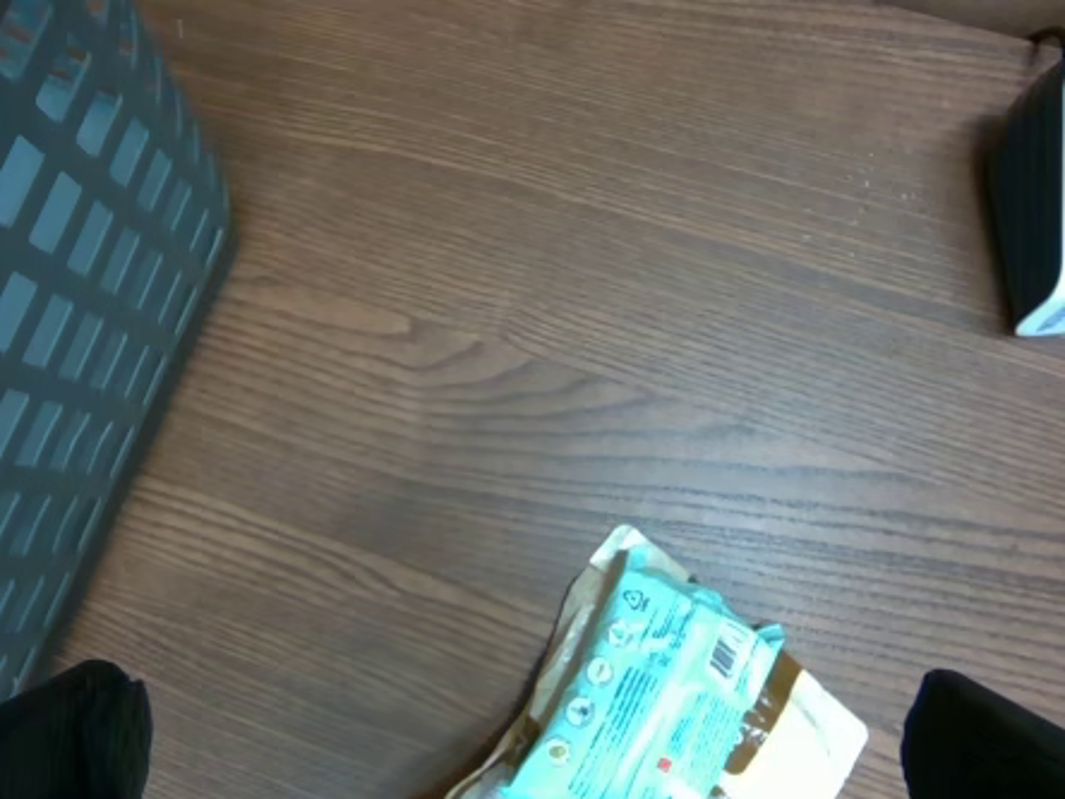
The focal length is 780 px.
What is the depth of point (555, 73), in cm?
43.5
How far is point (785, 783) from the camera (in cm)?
35.5
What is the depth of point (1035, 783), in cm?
7.1
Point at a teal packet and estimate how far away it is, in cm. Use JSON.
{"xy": [622, 766], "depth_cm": 33.0}
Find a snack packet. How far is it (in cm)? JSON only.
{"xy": [682, 745], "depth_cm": 33.2}
